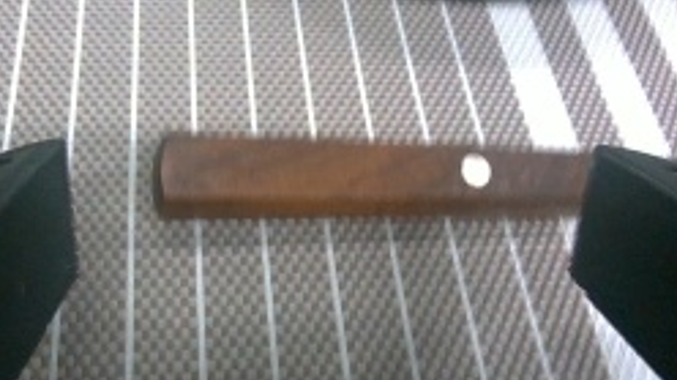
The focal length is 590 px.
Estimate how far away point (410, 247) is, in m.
0.119
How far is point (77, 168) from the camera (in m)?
0.120
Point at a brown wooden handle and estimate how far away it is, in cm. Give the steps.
Pixel: (225, 176)
Edges: (371, 143), (371, 214)
Size in pixels = 214 − 143 = 71 px
Real size ≈ 1.4 cm
Depth = focal length × real size ÷ size in pixels = 590 × 1.4 ÷ 71 = 11.6 cm
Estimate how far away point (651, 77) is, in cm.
14.7
